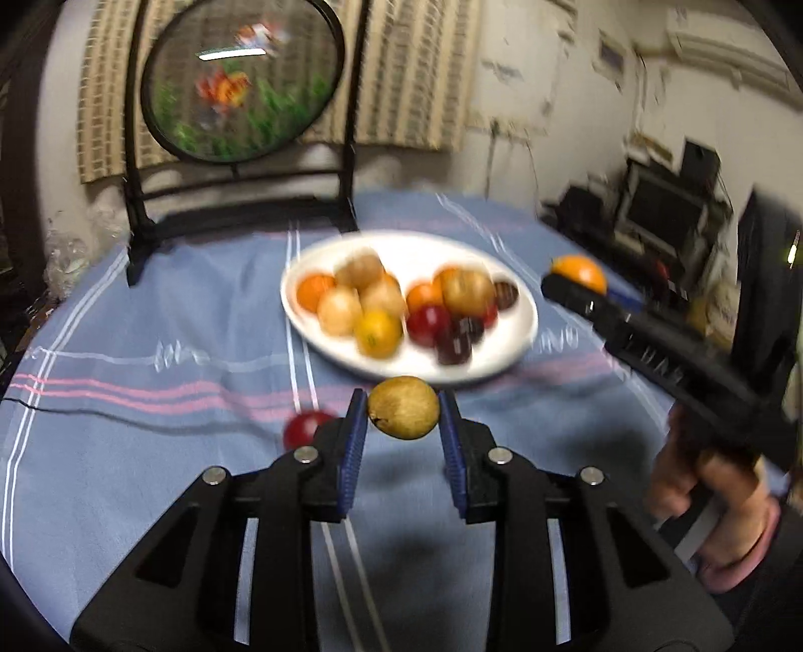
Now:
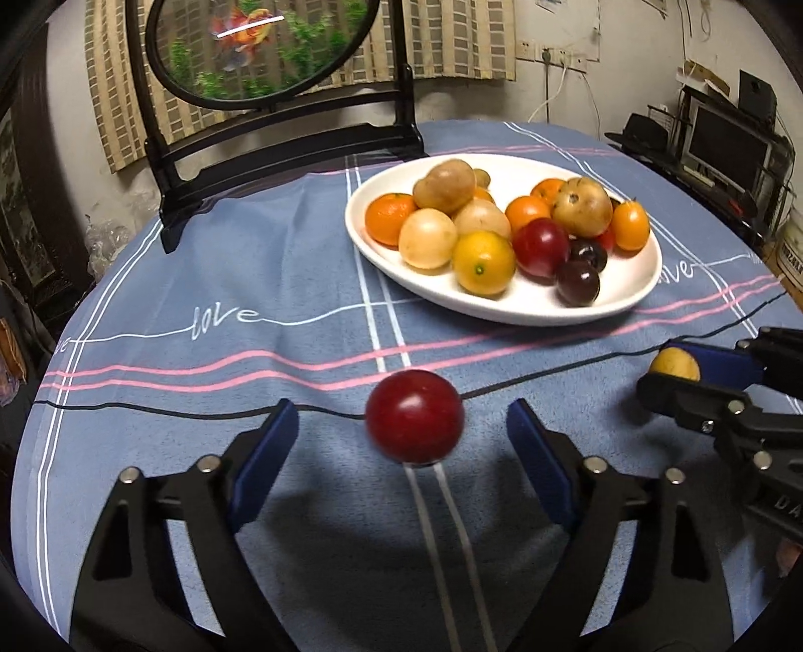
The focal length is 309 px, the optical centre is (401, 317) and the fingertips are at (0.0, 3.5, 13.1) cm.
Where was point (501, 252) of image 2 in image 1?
[391, 329]
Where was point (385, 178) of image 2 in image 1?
[316, 255]
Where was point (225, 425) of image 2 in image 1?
[182, 440]
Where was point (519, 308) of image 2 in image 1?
[403, 370]
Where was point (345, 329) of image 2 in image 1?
[273, 375]
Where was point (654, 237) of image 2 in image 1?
[535, 314]
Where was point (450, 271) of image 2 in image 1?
[354, 339]
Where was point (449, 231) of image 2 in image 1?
[355, 311]
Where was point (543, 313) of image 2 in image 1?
[421, 375]
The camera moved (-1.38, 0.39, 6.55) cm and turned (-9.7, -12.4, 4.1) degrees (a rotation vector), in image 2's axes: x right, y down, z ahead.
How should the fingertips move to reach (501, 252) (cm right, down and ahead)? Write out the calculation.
Match in image 1: (391, 329)
Lens distortion: too large to triangulate
Depth by eye: about 16.1 cm
Right of the camera: about 5.5 cm
Down from the camera: about -3.6 cm
From the fingertips = (right, down, depth) - fingertips = (5.5, -3.6, 16.1) - (0.0, 3.5, 13.1) = (5.5, -7.1, 3.0) cm
Would the fingertips close on that exact spot? no
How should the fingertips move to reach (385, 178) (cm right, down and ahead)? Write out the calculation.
Match in image 1: (316, 255)
Lens distortion: too large to triangulate
Depth by eye: about 27.1 cm
Right of the camera: about -1.5 cm
Down from the camera: about -13.2 cm
From the fingertips = (right, down, depth) - fingertips = (-1.5, -13.2, 27.1) - (0.0, 3.5, 13.1) = (-1.5, -16.7, 14.0) cm
Would the fingertips close on that exact spot? no
